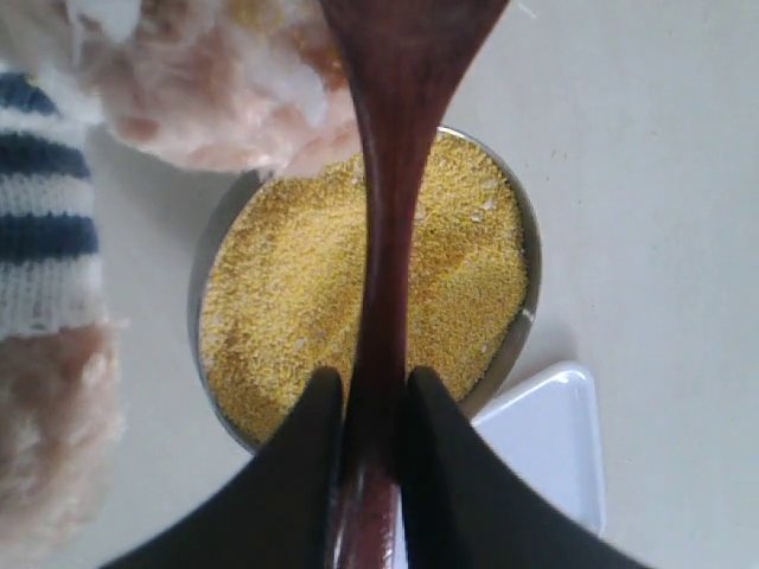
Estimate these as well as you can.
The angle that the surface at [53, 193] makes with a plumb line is 47°.
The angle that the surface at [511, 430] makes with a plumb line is 89°.
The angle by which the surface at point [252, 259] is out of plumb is 89°.
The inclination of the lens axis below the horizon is 55°.
